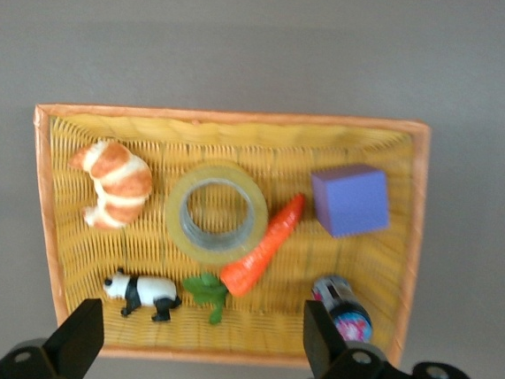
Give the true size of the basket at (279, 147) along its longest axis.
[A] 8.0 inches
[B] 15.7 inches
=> [B]
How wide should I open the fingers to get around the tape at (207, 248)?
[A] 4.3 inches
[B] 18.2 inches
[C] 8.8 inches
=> [A]
